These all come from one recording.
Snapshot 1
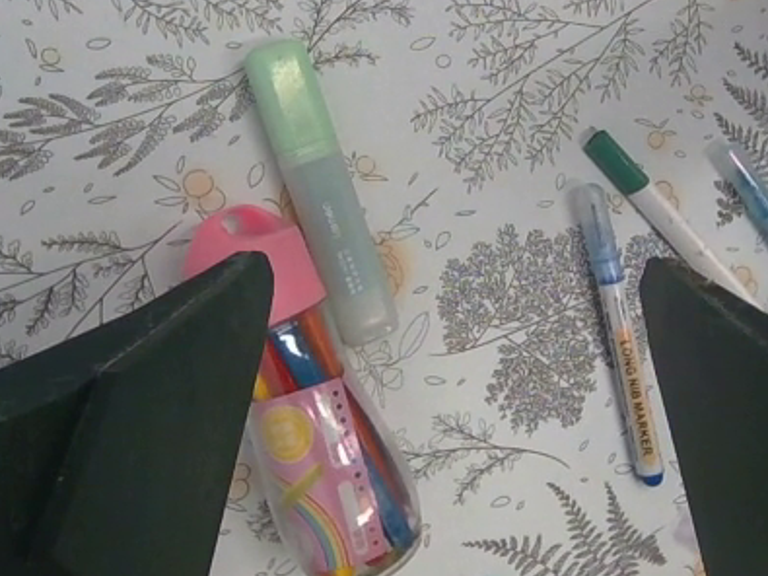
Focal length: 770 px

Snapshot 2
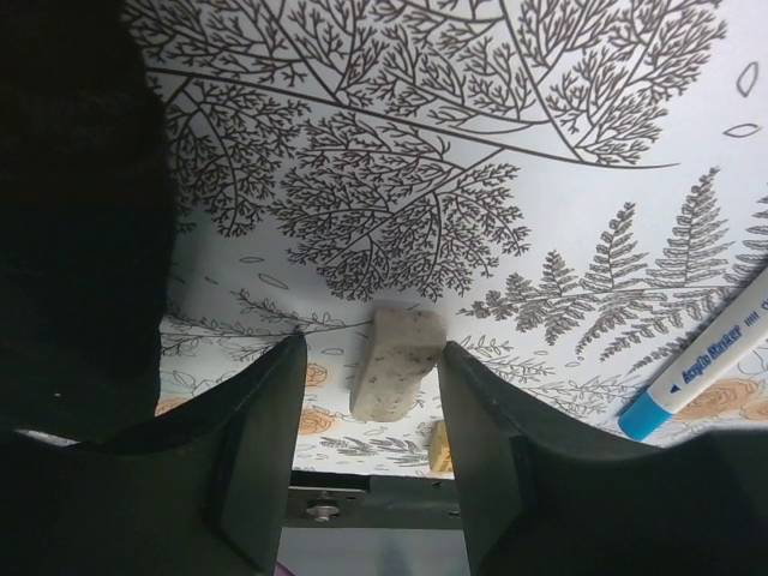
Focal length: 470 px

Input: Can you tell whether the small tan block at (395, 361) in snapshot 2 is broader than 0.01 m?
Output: yes
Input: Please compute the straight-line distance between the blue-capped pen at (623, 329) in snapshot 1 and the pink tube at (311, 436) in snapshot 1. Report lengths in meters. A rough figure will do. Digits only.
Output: 0.14
